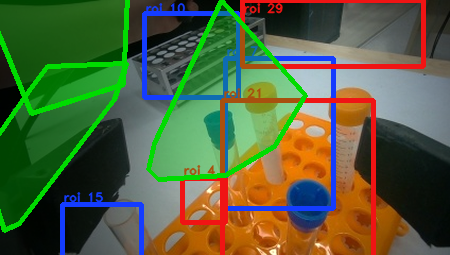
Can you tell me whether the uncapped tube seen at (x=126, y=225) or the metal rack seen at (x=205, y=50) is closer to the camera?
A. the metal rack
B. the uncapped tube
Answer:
B. the uncapped tube
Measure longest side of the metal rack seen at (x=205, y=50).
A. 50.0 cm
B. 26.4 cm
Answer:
B. 26.4 cm
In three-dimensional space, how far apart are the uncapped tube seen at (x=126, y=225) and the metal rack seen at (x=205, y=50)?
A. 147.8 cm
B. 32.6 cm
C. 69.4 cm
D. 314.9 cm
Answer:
B. 32.6 cm
